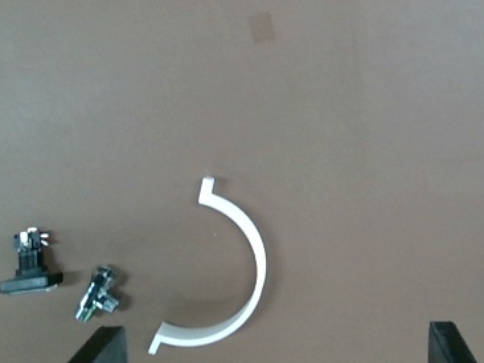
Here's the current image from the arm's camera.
how far do the fingers have to go forward to get to the white curved clip
Use a full sentence. The forward offset of the white curved clip from the gripper's fingertips along the tool axis is 359 millimetres.
What lateral offset do the fingertips have to make up to be aligned with the white curved clip? Use a full sentence. Measured left/right from the fingertips, the white curved clip sits 132 millimetres left.
